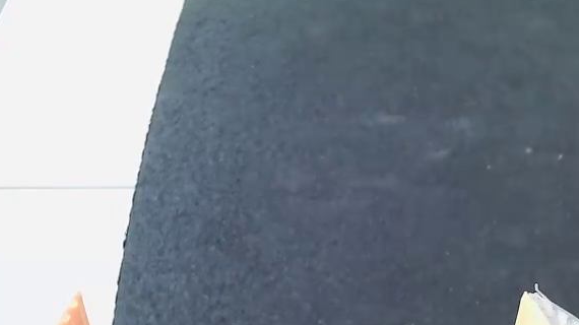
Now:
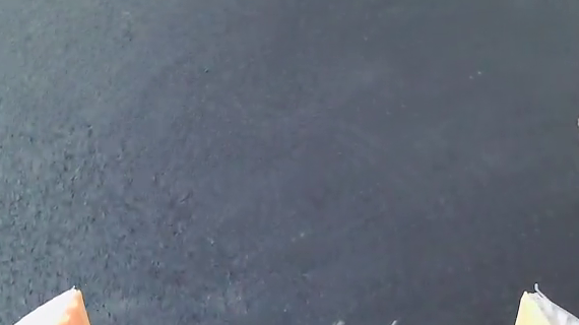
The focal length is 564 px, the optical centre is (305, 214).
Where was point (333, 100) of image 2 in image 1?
[522, 32]
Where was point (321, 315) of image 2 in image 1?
[517, 144]
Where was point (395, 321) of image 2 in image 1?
[560, 156]
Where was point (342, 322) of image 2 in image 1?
[529, 151]
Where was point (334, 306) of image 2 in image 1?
[525, 140]
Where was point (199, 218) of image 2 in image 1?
[441, 78]
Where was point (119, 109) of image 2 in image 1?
[382, 10]
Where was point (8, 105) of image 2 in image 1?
out of view
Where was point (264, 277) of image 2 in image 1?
[482, 117]
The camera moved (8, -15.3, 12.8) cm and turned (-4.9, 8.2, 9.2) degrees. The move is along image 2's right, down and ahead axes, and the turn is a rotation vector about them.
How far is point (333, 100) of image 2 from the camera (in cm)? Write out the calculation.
Same point in image 1: (522, 32)
Lens distortion: too large to triangulate
Depth: about 30.4 cm
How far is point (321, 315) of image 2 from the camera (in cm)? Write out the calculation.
Same point in image 1: (517, 144)
Lens distortion: too large to triangulate
Depth: about 26.9 cm
